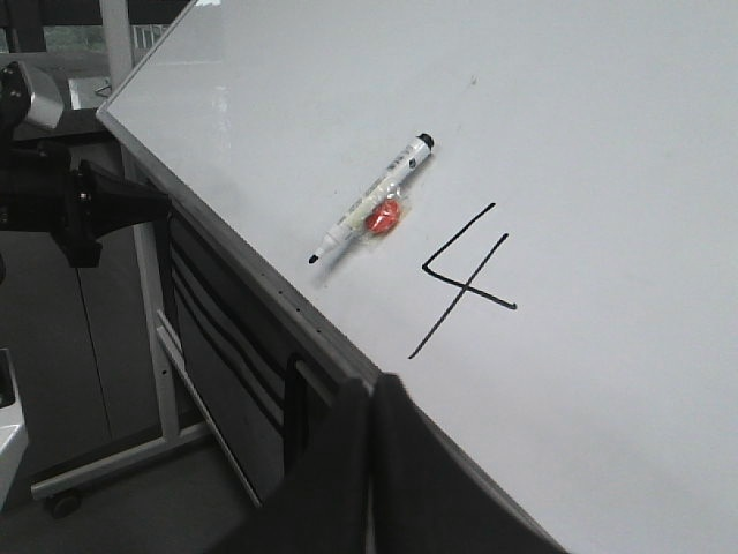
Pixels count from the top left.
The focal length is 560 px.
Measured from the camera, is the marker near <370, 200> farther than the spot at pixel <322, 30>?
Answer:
no
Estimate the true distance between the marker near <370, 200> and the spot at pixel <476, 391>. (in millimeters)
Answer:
164 millimeters
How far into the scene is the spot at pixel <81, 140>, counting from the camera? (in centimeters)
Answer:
98.3 centimeters
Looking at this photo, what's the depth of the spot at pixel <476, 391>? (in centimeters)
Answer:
32.3 centimeters
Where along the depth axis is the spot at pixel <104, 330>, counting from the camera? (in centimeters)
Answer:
117.1 centimeters
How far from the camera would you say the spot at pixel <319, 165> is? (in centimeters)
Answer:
51.2 centimeters
